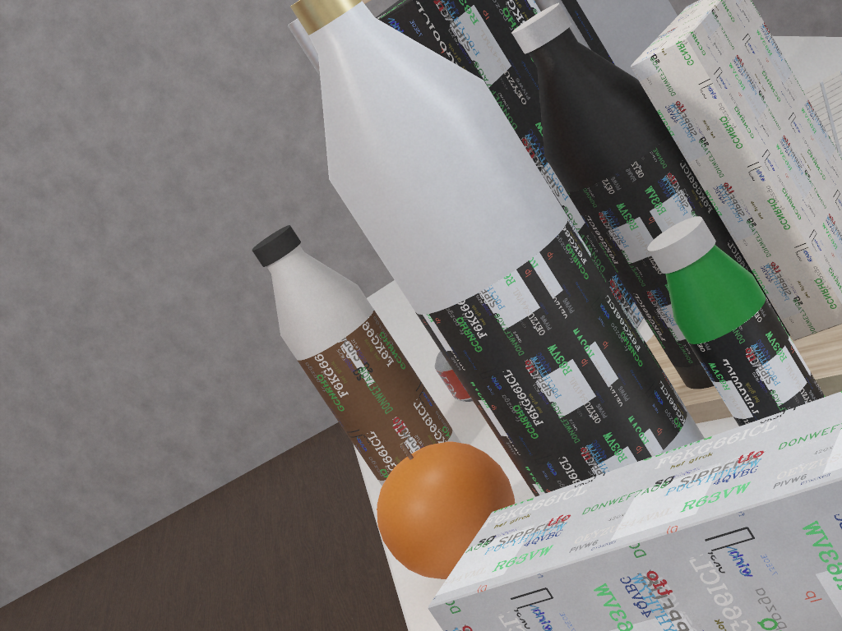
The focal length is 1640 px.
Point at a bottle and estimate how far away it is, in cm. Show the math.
Pixel: (350, 356)
Edge pixels: (308, 376), (384, 326)
Apparent size = sqrt((384 - 308)^2 + (376 - 326)^2) = 91 px
Actual size: about 5.9 cm
Distance from the camera = focal length * actual size / apparent size = 1640 * 5.9 / 91 = 106.3 cm
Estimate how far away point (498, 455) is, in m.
1.06
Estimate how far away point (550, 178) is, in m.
1.11
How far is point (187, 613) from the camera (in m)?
3.85
